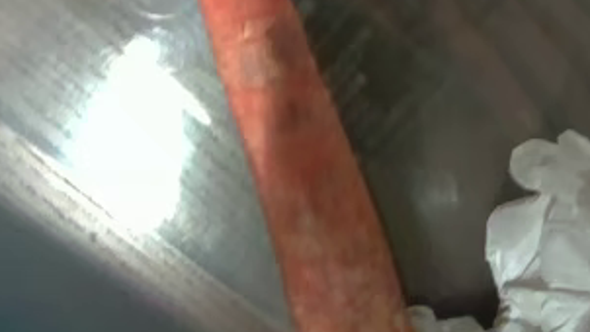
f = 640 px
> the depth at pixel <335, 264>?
About 131 millimeters
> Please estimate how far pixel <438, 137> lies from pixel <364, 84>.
About 22 millimeters
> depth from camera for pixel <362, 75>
About 149 millimeters
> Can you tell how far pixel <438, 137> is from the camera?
About 153 millimeters
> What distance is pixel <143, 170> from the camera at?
About 159 millimeters
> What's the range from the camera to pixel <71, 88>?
About 152 millimeters
